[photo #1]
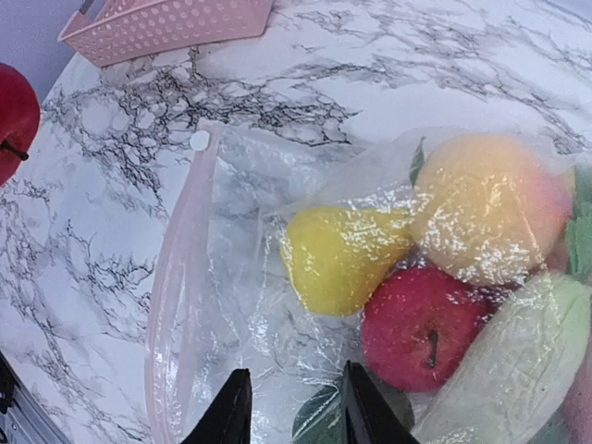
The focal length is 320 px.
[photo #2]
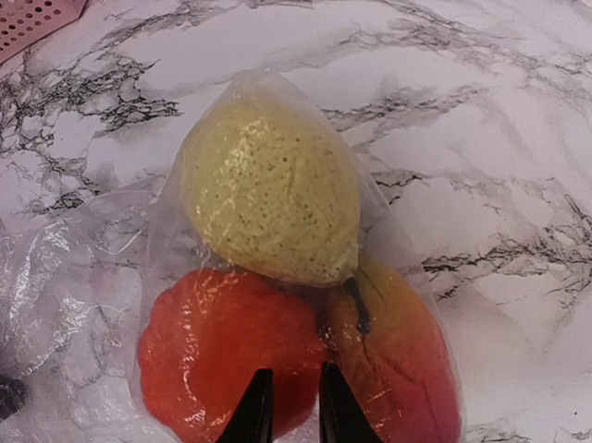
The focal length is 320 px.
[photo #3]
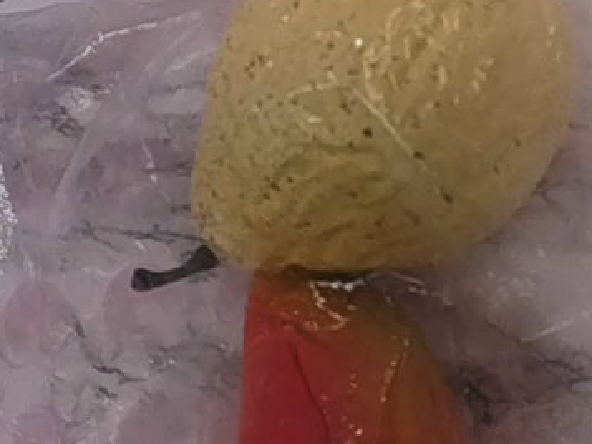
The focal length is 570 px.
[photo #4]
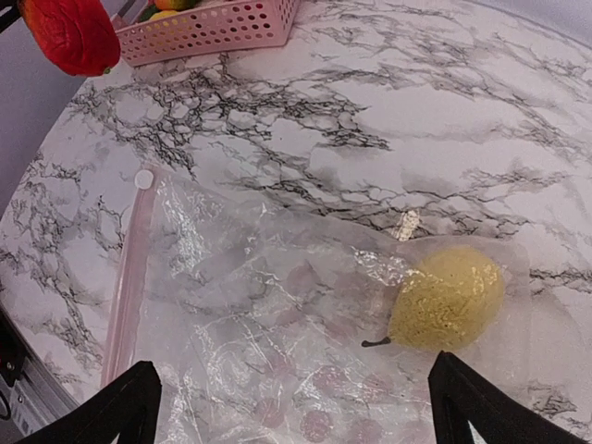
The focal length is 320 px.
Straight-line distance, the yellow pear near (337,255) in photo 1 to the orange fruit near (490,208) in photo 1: 0.077m.
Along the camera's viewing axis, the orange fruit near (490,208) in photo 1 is 0.112m out.
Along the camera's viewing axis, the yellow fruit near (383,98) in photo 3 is 0.096m out.
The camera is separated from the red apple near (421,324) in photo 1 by 0.147m.
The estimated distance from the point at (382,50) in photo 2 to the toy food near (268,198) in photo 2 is 0.142m.
